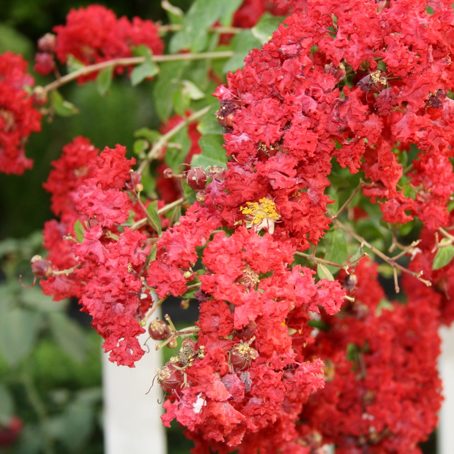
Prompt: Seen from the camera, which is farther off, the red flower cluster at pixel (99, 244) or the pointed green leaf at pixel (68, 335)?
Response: Farther: the pointed green leaf

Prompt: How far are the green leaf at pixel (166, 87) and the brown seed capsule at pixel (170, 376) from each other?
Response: Somewhere around 21.4 cm.

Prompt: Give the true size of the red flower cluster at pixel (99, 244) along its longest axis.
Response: Around 8.9 cm long.

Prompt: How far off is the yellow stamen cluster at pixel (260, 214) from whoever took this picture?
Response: Around 29.6 cm.

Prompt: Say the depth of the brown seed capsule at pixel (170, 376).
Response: Approximately 29.3 cm.

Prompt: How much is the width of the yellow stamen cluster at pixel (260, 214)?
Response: Somewhere near 1.5 cm.

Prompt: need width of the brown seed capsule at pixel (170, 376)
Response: Best guess: 1.0 cm.

